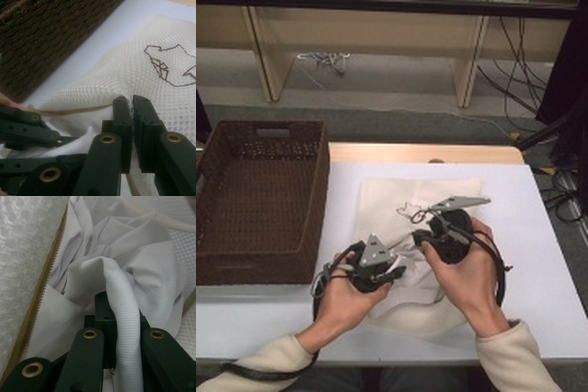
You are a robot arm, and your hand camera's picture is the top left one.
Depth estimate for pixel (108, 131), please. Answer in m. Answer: I'd say 0.083 m.
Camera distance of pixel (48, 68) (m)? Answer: I'd estimate 0.310 m.
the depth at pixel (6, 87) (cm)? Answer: Somewhere near 26.8 cm.
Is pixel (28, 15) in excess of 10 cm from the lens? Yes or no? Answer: Yes
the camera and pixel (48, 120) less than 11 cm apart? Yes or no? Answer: No
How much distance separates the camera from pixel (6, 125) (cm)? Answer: Roughly 14.6 cm from the viewpoint.
